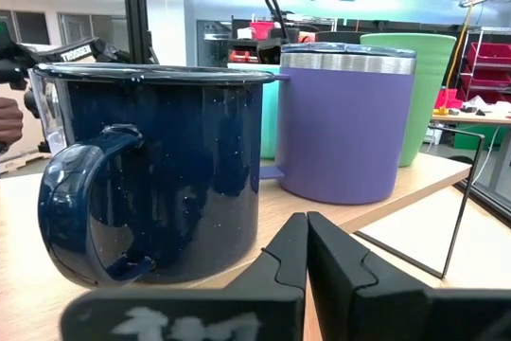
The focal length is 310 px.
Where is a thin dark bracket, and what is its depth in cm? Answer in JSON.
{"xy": [392, 250], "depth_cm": 42.5}
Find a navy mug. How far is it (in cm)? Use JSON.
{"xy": [148, 203], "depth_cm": 11.5}
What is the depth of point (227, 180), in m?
0.127
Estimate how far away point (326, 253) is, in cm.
7.5
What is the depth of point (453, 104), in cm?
246.1
